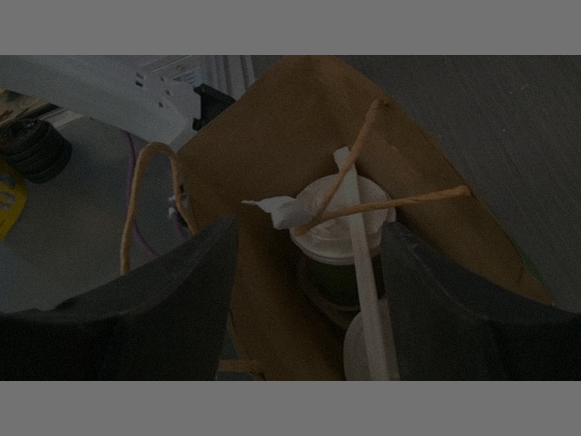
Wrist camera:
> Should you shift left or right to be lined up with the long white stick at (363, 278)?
right
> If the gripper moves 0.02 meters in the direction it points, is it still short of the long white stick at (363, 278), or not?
yes
